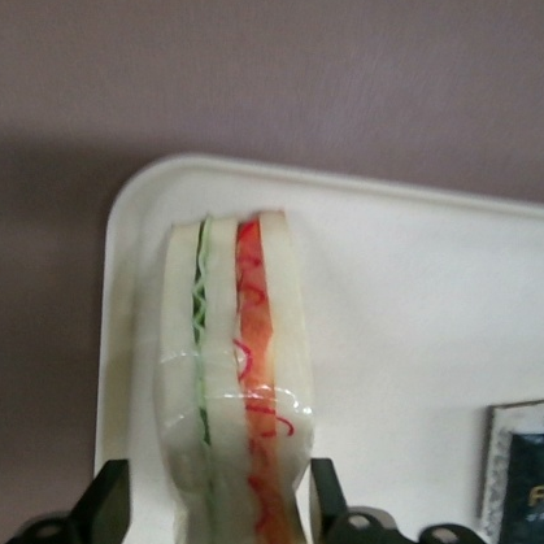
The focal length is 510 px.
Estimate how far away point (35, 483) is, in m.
0.23
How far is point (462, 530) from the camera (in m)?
0.10
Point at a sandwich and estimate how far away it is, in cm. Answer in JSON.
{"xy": [233, 377], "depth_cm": 15.7}
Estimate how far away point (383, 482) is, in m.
0.25
